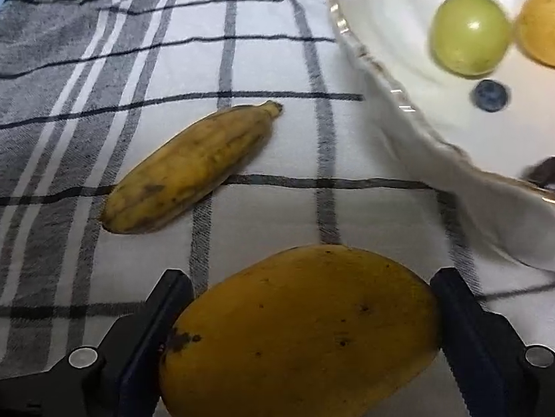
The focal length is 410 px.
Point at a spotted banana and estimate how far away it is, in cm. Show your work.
Location: (188, 167)
Edges: (170, 138), (211, 192)
Span in pixels = sqrt((211 - 170)**2 + (192 - 138)**2) = 68 px
Physical span ~ 3.0 cm
Distance from the camera = focal length * physical span / span in pixels = 410 * 3.0 / 68 = 18.1 cm
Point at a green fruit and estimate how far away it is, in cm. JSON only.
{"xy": [470, 33], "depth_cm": 20.7}
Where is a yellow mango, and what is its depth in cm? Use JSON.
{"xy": [302, 350], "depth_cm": 8.3}
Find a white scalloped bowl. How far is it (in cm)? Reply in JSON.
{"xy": [392, 20], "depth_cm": 22.7}
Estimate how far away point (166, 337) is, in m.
0.09
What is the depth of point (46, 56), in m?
0.27
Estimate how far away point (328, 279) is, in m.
0.10
